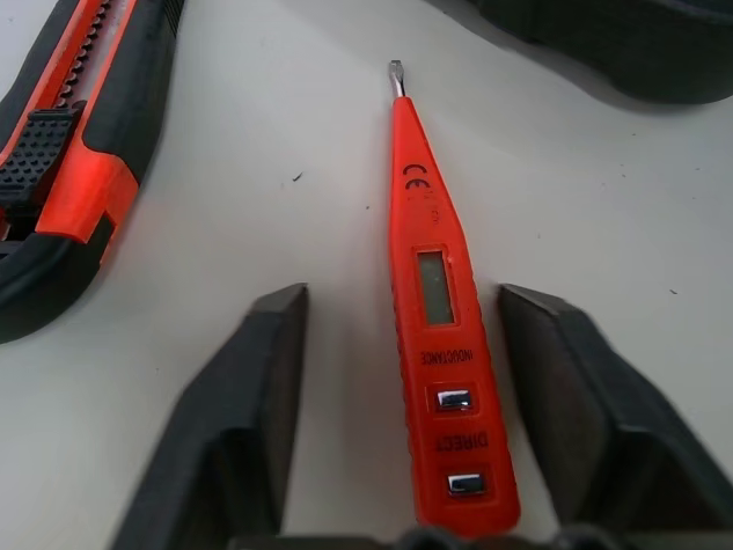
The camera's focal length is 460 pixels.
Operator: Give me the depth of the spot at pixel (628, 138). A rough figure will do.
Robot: 0.11 m
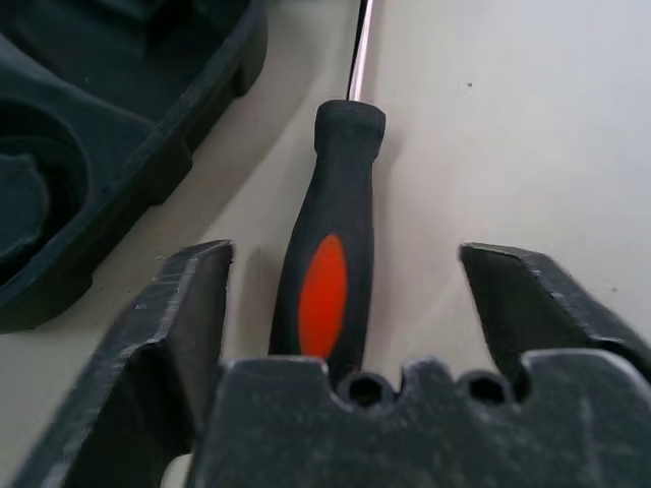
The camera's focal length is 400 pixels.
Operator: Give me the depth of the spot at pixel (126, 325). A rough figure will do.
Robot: 0.06 m
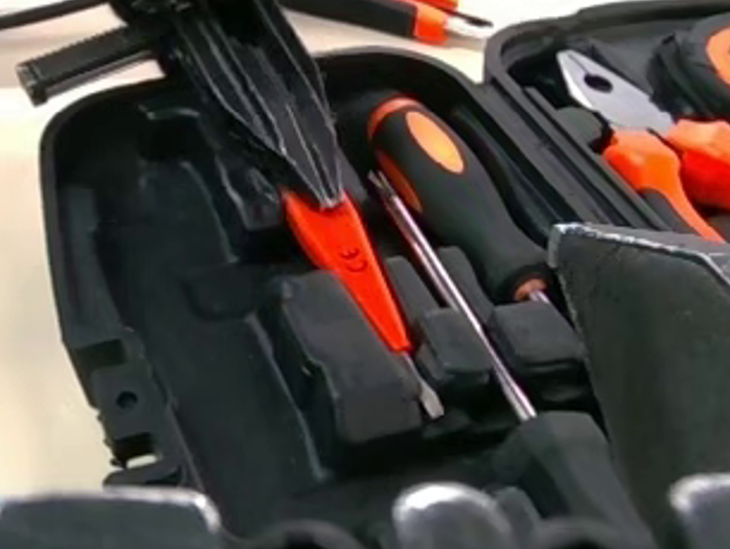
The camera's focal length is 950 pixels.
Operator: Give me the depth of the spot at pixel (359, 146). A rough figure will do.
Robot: 0.30 m
